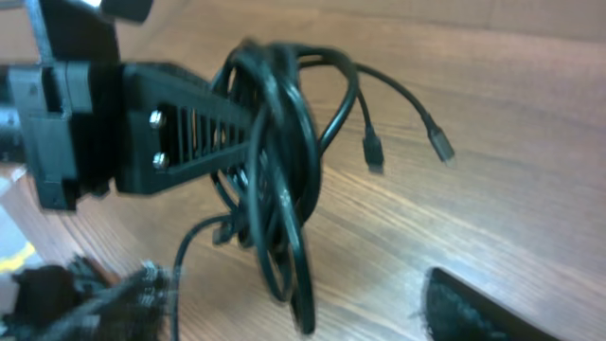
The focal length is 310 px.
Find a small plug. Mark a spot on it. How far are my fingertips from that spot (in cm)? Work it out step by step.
Where the fingertips would meet: at (299, 281), depth ≈ 9.5 cm
Small plug: at (438, 138), depth ≈ 47.6 cm
Ahead = object depth − fingertip depth = 47.6 − 9.5 = 38.1 cm
Right of the fingertips ≈ 21.6 cm
Down from the fingertips ≈ -8.1 cm
Straight-line distance = √(ahead² + right² + down²) = √(38.1² + 21.6² + (-8.1)²) = 44.5 cm
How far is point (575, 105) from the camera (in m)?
0.45
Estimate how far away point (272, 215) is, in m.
0.12
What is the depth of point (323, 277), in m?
0.43
